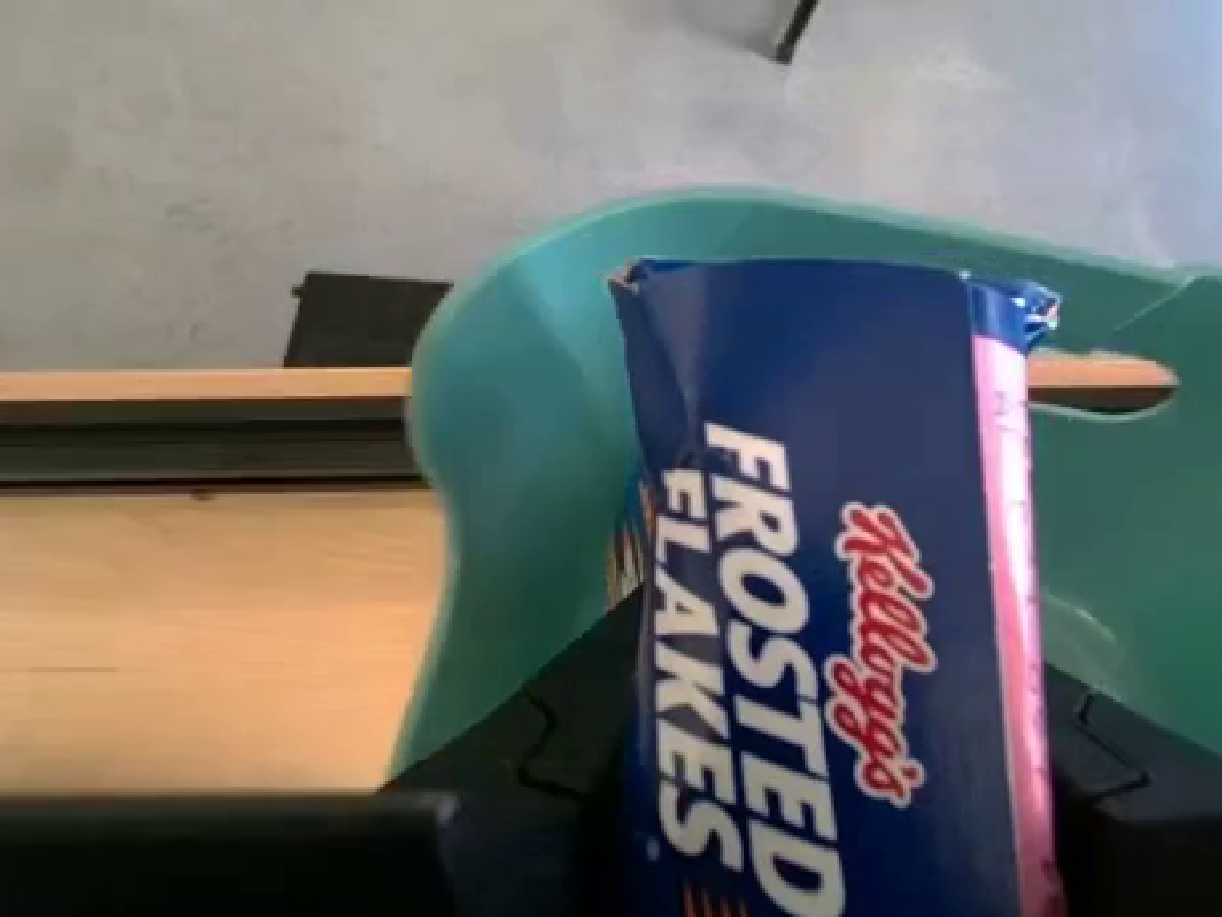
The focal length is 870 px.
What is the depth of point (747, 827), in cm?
6.2
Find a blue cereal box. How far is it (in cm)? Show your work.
Location: (835, 793)
Edge pixels: (644, 612), (1034, 605)
Span in pixels = √((1034 − 644)² + (612 − 605)²) = 390 px
Physical span ≈ 2.9 cm
Distance = focal length × physical span ÷ span in pixels = 870 × 2.9 ÷ 390 = 6.5 cm
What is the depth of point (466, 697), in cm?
14.8
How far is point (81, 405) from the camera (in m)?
0.224
